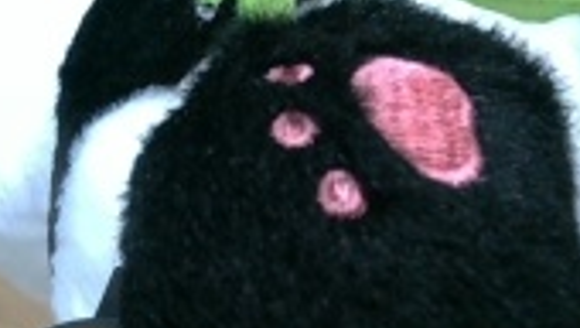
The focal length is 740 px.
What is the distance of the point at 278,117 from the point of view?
72 millimetres

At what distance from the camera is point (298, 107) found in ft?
0.236

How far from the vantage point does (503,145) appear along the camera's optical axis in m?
0.071

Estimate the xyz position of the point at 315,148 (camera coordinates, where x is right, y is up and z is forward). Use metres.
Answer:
(0.002, 0.001, 0.069)

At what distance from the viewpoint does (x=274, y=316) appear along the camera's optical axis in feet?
0.202

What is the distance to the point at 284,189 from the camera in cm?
6.7

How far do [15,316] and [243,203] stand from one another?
11.85 inches

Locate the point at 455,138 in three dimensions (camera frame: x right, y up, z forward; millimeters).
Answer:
(16, 2, 70)

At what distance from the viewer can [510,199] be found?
0.222ft

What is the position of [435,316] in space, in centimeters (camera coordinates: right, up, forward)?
(1.2, -1.3, 6.1)

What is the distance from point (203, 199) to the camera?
2.76 inches

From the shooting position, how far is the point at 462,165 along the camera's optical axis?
69 millimetres

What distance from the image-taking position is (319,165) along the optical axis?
6.8 cm

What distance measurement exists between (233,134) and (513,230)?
0.027 m
